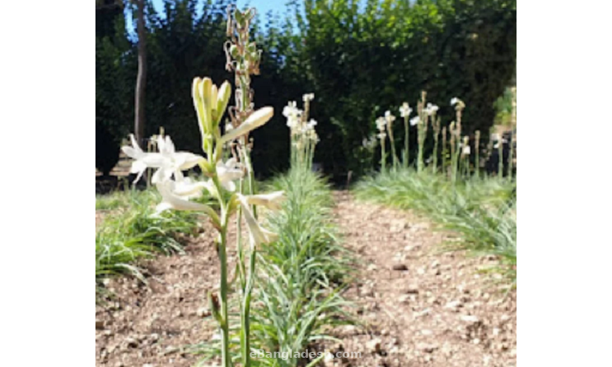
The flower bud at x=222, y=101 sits 56.2 centimetres from the camera.
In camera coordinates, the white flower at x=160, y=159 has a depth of 56.5 centimetres.
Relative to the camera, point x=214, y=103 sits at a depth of 56.0 centimetres.
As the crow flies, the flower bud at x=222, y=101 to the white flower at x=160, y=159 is 6.5 centimetres.
